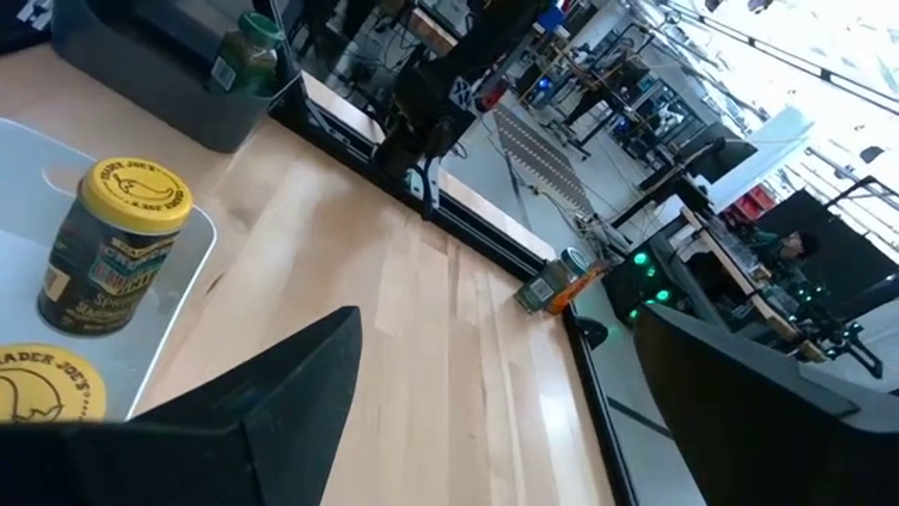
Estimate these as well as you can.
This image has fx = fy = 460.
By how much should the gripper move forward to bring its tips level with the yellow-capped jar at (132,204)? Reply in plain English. I'd say 127 millimeters.
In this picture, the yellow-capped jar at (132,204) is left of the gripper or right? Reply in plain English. Pretty sure it's left.
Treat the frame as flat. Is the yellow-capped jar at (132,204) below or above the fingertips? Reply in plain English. The yellow-capped jar at (132,204) appears above the fingertips in the frame.
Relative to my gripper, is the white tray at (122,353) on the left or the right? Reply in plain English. Left, I think.
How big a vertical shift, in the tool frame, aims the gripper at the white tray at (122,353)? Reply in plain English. Nudge it 103 millimeters down.
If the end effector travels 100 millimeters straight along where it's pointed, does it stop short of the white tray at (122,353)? yes
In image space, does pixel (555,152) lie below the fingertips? No.
